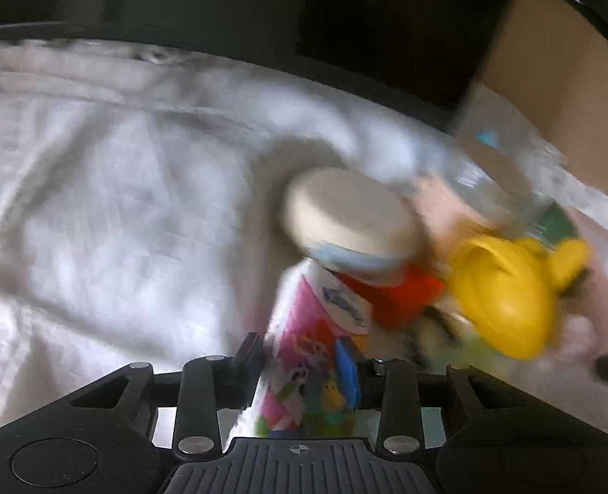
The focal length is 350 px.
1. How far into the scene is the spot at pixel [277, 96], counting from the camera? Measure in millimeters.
The spot at pixel [277, 96] sits about 317 mm away.
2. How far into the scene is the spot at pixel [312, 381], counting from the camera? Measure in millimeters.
The spot at pixel [312, 381] sits about 129 mm away.
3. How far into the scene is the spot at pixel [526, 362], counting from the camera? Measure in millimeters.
The spot at pixel [526, 362] sits about 243 mm away.
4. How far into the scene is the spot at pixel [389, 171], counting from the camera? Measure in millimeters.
The spot at pixel [389, 171] sits about 328 mm away.
